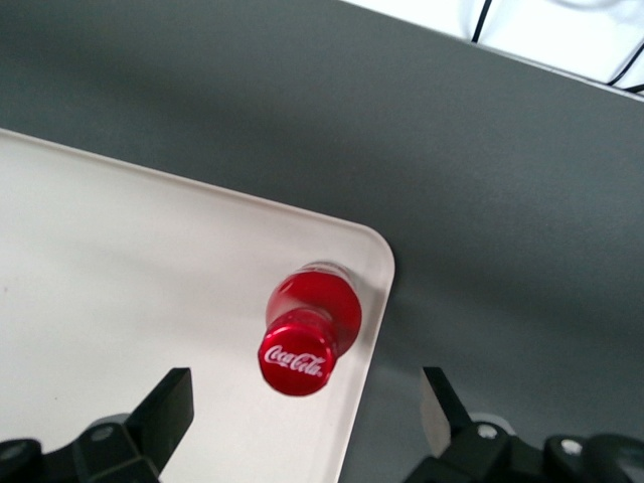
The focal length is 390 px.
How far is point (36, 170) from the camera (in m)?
0.321
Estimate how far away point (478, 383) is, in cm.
32.0
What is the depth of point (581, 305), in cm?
32.0
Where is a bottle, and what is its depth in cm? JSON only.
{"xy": [314, 312], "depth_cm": 19.3}
